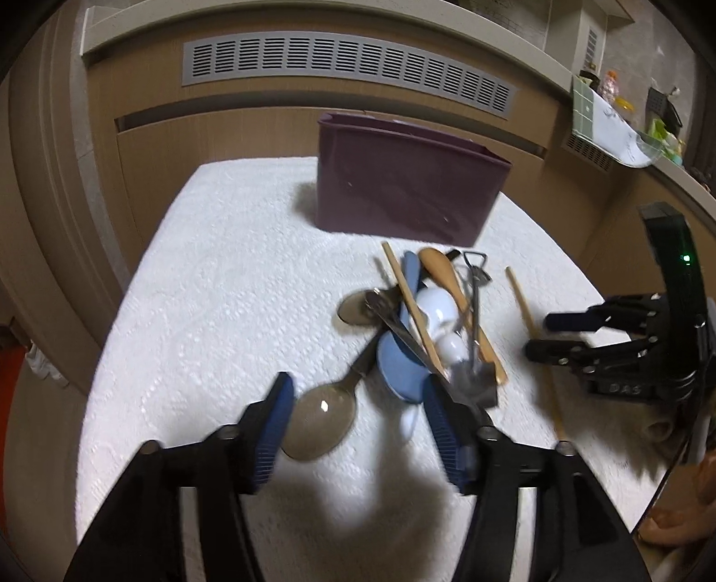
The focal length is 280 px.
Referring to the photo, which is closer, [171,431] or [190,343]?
[171,431]

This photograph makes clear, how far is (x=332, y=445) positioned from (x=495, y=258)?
10.16 inches

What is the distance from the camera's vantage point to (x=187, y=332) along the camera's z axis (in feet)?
0.52

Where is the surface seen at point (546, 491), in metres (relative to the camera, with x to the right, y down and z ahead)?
(0.055, 0.057, 0.051)

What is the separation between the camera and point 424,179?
0.757 ft

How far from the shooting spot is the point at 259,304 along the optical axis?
188 mm

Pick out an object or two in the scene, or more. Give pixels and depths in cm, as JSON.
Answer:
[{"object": "white-clothed counter", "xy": [219, 292], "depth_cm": 19.0}, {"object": "purple bin", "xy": [401, 187], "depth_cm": 23.6}, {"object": "big metal spoon", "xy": [319, 424], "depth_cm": 12.7}]

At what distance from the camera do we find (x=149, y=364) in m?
0.14

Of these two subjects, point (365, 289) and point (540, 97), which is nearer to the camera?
point (365, 289)

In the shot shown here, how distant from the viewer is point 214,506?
4.3 cm

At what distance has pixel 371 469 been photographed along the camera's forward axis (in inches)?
4.72

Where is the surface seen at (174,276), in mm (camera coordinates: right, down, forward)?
(-150, -14, 194)

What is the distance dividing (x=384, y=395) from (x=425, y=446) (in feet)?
0.13

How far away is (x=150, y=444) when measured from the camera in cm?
6.0

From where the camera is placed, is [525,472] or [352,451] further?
[352,451]

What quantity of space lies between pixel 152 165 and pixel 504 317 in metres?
0.56

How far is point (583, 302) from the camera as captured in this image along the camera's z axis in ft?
0.85

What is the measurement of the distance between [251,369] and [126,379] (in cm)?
8.7
